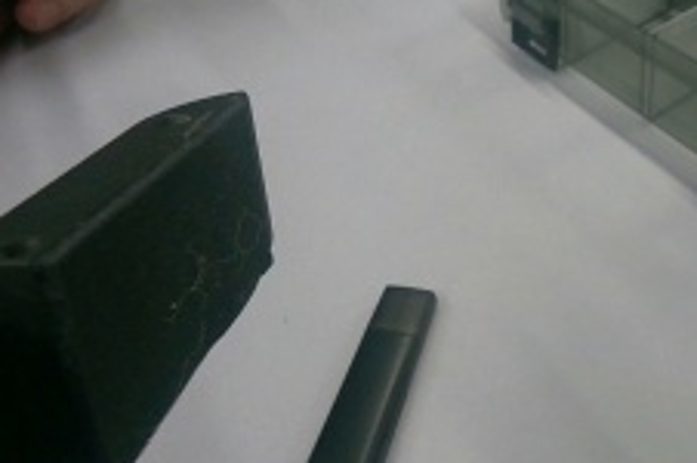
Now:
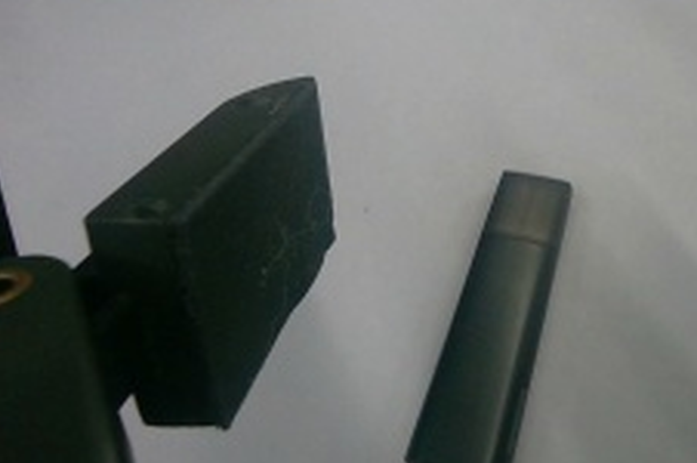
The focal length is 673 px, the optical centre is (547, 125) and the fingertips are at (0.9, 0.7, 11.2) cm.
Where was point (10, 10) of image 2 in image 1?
[22, 185]
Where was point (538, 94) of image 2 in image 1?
[419, 230]
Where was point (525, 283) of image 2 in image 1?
[395, 363]
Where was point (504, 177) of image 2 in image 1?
[386, 290]
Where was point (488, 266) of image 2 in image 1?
[367, 355]
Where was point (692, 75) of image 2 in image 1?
[536, 212]
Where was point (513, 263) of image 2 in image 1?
[386, 350]
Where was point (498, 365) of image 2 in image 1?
[367, 421]
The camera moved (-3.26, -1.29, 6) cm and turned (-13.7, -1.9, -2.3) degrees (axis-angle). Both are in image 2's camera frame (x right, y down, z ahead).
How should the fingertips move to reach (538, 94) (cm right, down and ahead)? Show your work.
Match in image 1: (419, 230)
Lens distortion: small
Corrected for the turn = (419, 230) rotated by (13.7, 1.9, 2.3) degrees = (442, 63)
Parallax in x = 442 − 538 = -96 px
Pixels from centre = 442 − 547 = -105 px
Depth = (focal length × move right − pixels from centre × move ahead) ÷ parallax = (673 × (-3.26) − (-105) × 6) ÷ (-96) = (-2193.98 − (-630)) ÷ (-96) = -1563.98 ÷ (-96) = 16.3 cm
Right of the camera = (x − centre x) × depth ÷ focal length = (538 − 547) × 16.3 ÷ 673 = -0.2 cm
Down from the camera = (y − centre y) × depth ÷ focal length = (94 − 125) × 16.3 ÷ 673 = -0.8 cm
Offset = (right, down, depth) − fingertips = (-0.2, -0.8, 16.3) − (0.9, 0.7, 11.2) = (-1.1, -1.5, 5.1) cm
Between the fingers? no
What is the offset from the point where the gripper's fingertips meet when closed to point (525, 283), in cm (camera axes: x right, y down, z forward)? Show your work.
Match in image 1: (395, 363)
Lens distortion: small
Corrected for the turn = (395, 363) rotated by (13.7, 1.9, 2.3) degrees = (420, 187)
Parallax in x = 420 − 525 = -105 px
Pixels from centre = 420 − 547 = -127 px
Depth = (focal length × move right − pixels from centre × move ahead) ÷ parallax = (673 × (-3.26) − (-127) × 6) ÷ (-105) = (-2193.98 − (-762)) ÷ (-105) = -1431.98 ÷ (-105) = 13.6 cm
Right of the camera = (x − centre x) × depth ÷ focal length = (525 − 547) × 13.6 ÷ 673 = -0.4 cm
Down from the camera = (y − centre y) × depth ÷ focal length = (283 − 125) × 13.6 ÷ 673 = 3.2 cm
Offset = (right, down, depth) − fingertips = (-0.4, 3.2, 13.6) − (0.9, 0.7, 11.2) = (-1.3, 2.5, 2.4) cm
Between the fingers? no
